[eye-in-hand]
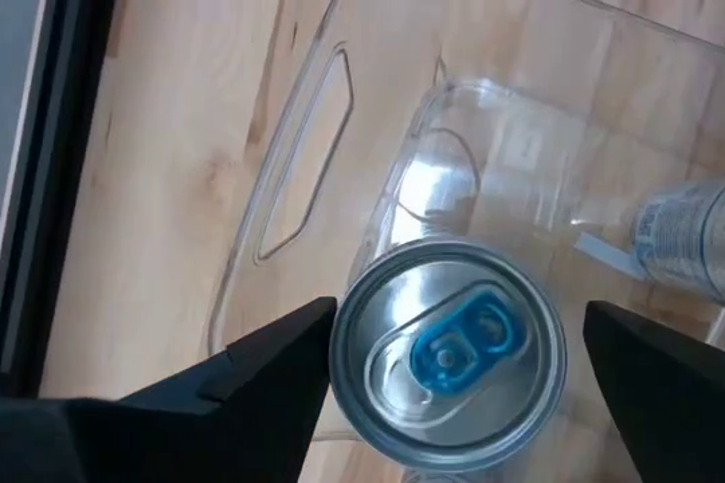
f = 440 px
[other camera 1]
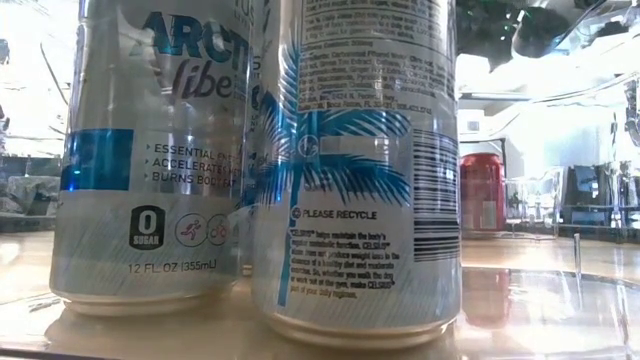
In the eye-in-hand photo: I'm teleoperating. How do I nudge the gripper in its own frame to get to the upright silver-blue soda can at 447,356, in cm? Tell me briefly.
Approximately 0.5cm left, 0.0cm down and 1.5cm back.
